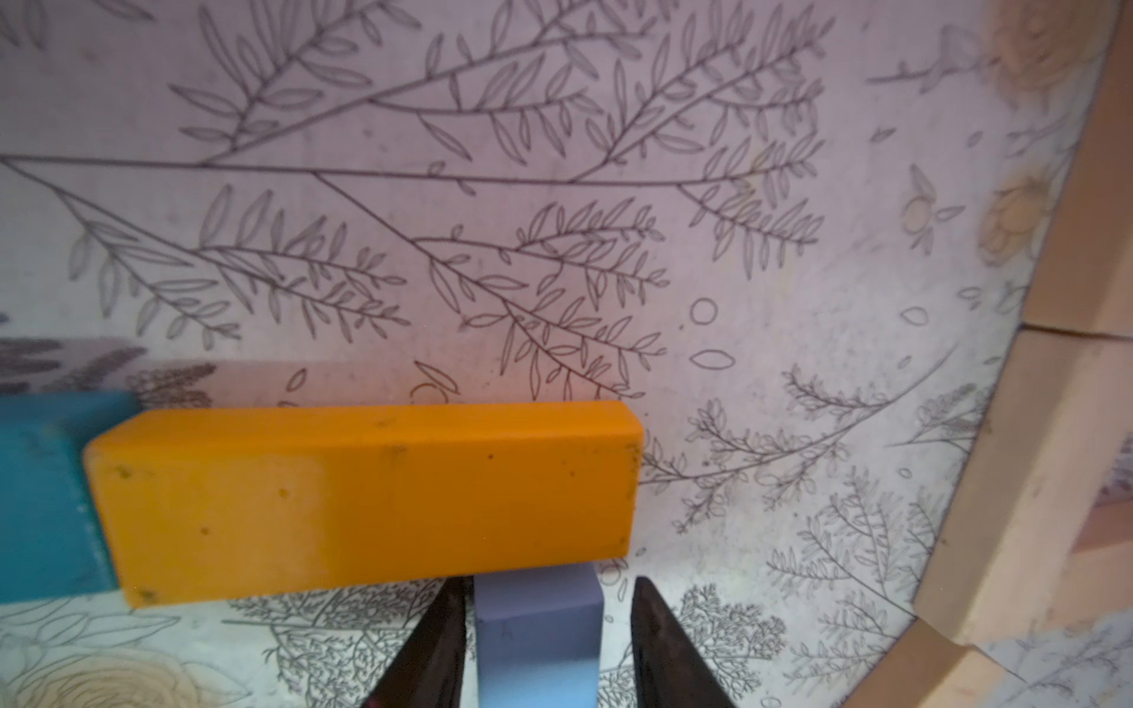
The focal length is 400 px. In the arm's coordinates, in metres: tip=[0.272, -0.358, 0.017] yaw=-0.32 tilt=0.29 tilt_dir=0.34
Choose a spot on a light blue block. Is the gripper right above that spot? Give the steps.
Light blue block: pixel (536, 638)
Going straight down, the gripper lands at: (552, 591)
Error right in the picture ≈ -0.007 m
Error up in the picture ≈ 0.006 m, after correcting for the viewing angle (in raw pixels, the point is below the landing spot)
Picture right, in the arm's axes = (cos(yaw), sin(yaw)) = (cos(-0.32), sin(-0.32)) = (0.949, -0.315)
Picture up, in the arm's axes = (-sin(yaw), cos(yaw)) = (0.315, 0.949)
Move = error right × picture right + error up × picture up = -0.007 × (0.949, -0.315) + 0.006 × (0.315, 0.949) = (-0.005, 0.008) m
Target = tip + move = (0.272, -0.358) + (-0.005, 0.008) = (0.267, -0.350) m
Distance to move = √((-0.005)² + 0.008²) = 0.009 m
Lined up (within 0.02 m)? 0.009 < 0.02, so yes
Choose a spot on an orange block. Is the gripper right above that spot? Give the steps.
Orange block: pixel (367, 496)
Going straight down, the gripper lands at: (552, 591)
Error right in the picture ≈ -0.034 m
Error up in the picture ≈ 0.036 m
Picture right, in the arm's axes = (cos(yaw), sin(yaw)) = (cos(-0.32), sin(-0.32)) = (0.949, -0.315)
Picture up, in the arm's axes = (-sin(yaw), cos(yaw)) = (0.315, 0.949)
Move = error right × picture right + error up × picture up = -0.034 × (0.949, -0.315) + 0.036 × (0.315, 0.949) = (-0.021, 0.045) m
Target = tip + move = (0.272, -0.358) + (-0.021, 0.045) = (0.251, -0.313) m
Distance to move = √((-0.021)² + 0.045²) = 0.050 m
Lined up (within 0.02 m)? 0.050 ≥ 0.02, so no
